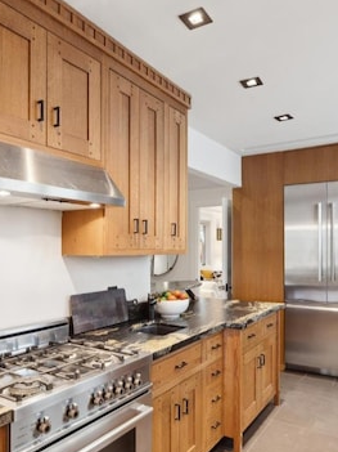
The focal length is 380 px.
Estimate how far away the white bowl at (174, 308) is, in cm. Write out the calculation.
Opposite edges: (154, 308), (189, 306)
Real size ≈ 25.4 cm
Apparent size = √((189 − 154)² + (308 − 306)²) = 35 px
Distance = focal length × real size ÷ apparent size = 380 × 25.4 ÷ 35 = 275.8 cm
